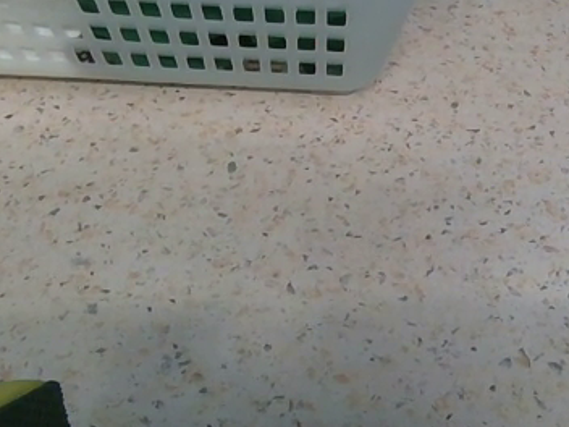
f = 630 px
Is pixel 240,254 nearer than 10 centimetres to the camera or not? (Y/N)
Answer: N
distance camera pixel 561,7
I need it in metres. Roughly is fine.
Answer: 0.30
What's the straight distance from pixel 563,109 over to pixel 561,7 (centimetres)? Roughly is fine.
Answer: 8
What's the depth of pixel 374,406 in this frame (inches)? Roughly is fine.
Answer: 7
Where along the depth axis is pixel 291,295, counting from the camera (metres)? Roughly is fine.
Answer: 0.20
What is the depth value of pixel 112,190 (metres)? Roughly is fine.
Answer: 0.23
